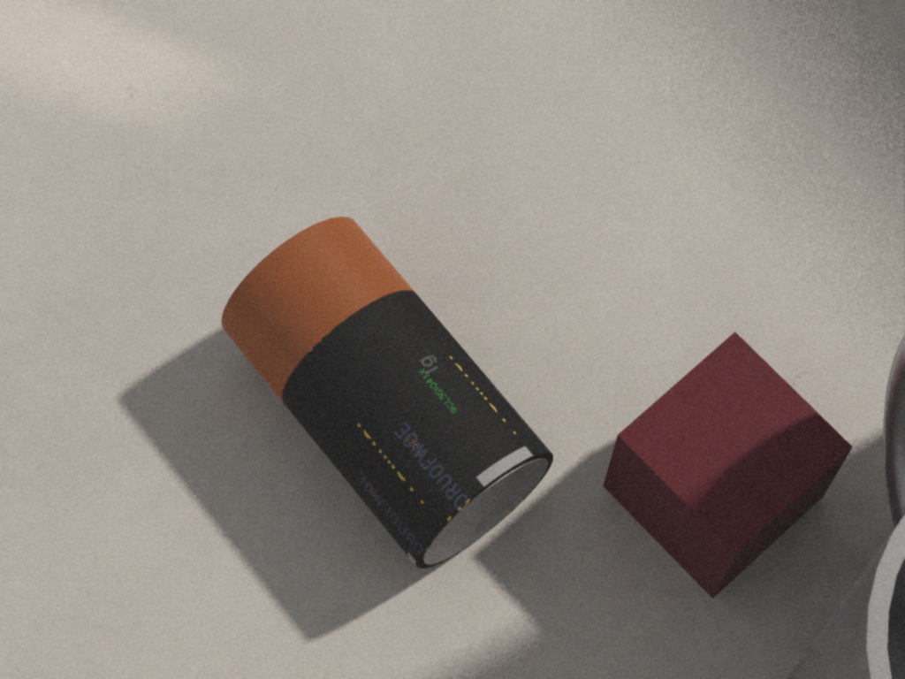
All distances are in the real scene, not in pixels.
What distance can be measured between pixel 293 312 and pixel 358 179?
0.177 ft

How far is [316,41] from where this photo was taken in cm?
47.1

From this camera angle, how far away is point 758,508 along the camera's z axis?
0.403 meters

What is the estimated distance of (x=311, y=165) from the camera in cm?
46.0

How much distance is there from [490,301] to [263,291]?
0.178ft

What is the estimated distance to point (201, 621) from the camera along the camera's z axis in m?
0.424

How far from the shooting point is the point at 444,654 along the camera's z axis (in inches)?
16.65

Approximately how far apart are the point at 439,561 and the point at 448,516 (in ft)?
0.078

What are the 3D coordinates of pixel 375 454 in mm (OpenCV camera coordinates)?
(-14, 21, 408)

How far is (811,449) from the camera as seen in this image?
1.338 feet

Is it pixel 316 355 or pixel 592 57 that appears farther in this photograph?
pixel 592 57

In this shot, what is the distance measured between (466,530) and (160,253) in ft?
0.290

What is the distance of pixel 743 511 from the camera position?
0.403 meters

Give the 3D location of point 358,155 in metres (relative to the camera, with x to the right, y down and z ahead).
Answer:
(-0.019, -0.038, 0.461)

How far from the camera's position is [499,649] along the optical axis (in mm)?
424

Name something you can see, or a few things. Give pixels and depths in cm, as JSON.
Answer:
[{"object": "block", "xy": [724, 463], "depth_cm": 40.6}]

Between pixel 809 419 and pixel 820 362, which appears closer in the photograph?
pixel 809 419

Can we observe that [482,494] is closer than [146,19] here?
Yes
